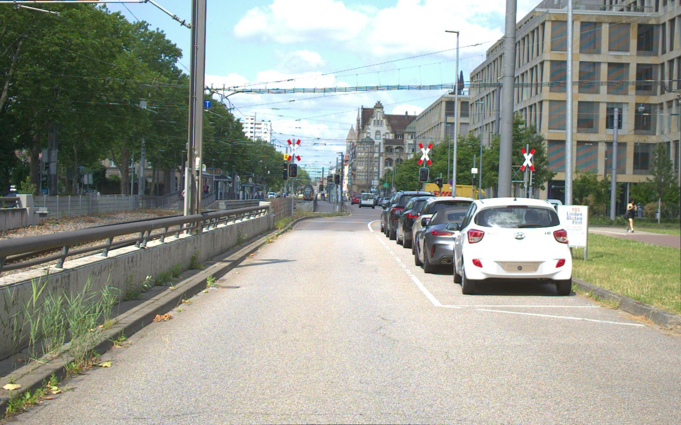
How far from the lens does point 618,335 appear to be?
44.6 ft

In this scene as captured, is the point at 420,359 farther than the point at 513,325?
No

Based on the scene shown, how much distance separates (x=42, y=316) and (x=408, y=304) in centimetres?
793

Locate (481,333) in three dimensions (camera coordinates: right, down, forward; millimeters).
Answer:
(1609, 1400, 13628)

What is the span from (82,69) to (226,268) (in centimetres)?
5385

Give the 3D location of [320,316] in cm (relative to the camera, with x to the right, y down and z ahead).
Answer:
(-23, 137, 1547)

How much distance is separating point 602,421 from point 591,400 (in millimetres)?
867

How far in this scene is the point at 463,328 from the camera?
14.1 meters

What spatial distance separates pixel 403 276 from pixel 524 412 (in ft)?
46.6

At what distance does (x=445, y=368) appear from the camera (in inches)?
431

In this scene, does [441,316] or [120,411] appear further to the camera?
[441,316]

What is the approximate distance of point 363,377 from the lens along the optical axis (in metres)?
10.3

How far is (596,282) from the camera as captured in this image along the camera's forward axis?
19820mm

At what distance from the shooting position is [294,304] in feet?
56.4

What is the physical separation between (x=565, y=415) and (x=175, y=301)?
27.5ft

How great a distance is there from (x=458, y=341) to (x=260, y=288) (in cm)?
780

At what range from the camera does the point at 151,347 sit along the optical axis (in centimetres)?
1219

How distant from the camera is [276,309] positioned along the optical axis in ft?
53.5

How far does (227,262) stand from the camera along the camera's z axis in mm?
25007

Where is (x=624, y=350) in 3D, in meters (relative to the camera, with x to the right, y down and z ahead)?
(2.87, 1.42, 12.21)

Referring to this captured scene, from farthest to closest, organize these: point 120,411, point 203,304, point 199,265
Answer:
point 199,265 → point 203,304 → point 120,411

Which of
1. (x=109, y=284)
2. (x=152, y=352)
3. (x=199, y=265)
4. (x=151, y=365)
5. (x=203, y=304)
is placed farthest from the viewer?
(x=199, y=265)

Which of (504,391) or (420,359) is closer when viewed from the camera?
(504,391)
